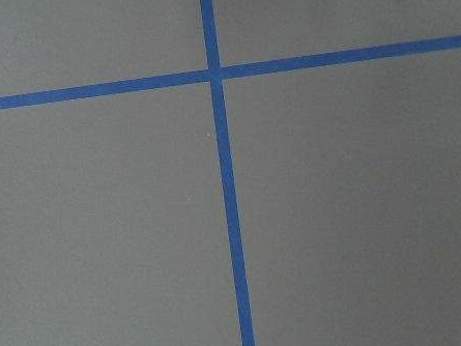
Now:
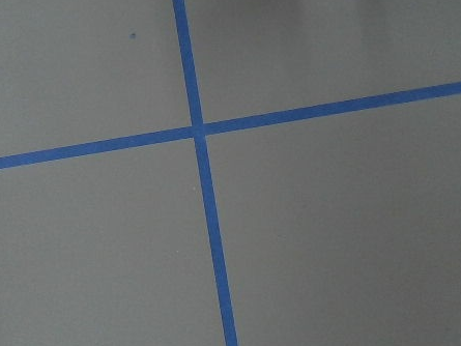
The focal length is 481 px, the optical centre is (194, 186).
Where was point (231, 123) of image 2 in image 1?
[250, 68]
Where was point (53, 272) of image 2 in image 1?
[58, 219]
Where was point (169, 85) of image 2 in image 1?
[185, 25]
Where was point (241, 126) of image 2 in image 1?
[260, 71]
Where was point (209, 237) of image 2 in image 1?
[223, 187]
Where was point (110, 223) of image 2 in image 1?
[119, 168]
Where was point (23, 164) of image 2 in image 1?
[29, 104]
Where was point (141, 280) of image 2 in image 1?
[150, 229]
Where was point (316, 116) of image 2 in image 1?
[339, 63]
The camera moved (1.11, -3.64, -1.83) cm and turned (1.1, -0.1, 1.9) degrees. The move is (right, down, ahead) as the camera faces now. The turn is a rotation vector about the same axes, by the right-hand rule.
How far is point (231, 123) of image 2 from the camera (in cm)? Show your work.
Same point in image 1: (250, 68)
Lens distortion: small
Without the rotation = (250, 68) rotated by (-1.1, 0.1, -1.9) degrees = (247, 76)
Disparity in y = 76 - 123 = -47 px
Pixels from centre = 76 - 186 = -110 px
Depth = (focal length * move down - pixels from centre * move ahead) / disparity = (481 * (-3.64) - (-110) * (-1.83)) / (-47) = (-1750.84 - 201.3) / (-47) = -1952.14 / (-47) = 41.5 cm
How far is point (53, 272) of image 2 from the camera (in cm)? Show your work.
Same point in image 1: (58, 219)
Lens distortion: small
Without the rotation = (58, 219) rotated by (-1.1, 0.1, -1.9) degrees = (60, 233)
Disparity in y = 233 - 272 = -39 px
Pixels from centre = 233 - 186 = 47 px
Depth = (focal length * move down - pixels from centre * move ahead) / disparity = (481 * (-3.64) - 47 * (-1.83)) / (-39) = (-1750.84 - (-86.01)) / (-39) = -1664.83 / (-39) = 42.7 cm
